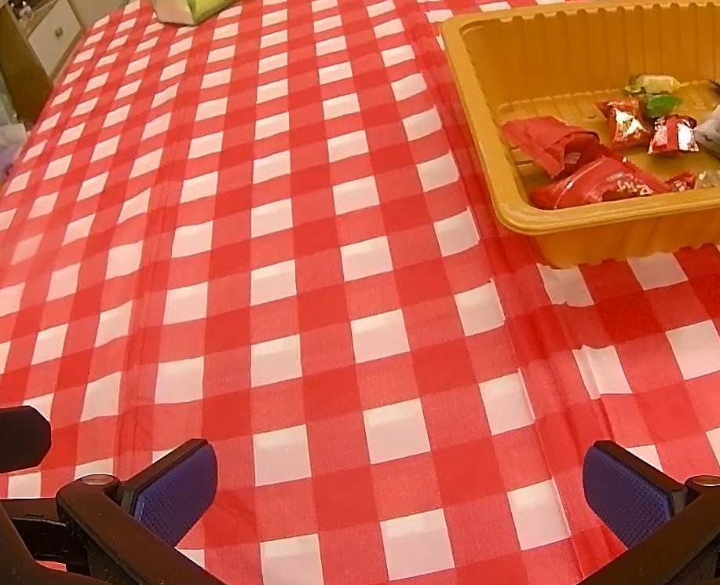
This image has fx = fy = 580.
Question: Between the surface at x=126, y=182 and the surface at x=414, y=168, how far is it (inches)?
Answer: 9

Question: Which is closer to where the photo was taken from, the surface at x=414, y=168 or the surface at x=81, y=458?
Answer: surface at x=81, y=458

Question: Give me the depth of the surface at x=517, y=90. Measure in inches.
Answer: 16

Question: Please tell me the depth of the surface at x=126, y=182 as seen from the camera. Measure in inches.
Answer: 18

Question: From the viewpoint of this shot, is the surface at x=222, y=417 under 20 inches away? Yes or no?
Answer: yes

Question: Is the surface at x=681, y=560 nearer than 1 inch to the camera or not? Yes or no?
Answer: no

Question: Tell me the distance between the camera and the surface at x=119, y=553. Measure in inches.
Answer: 3

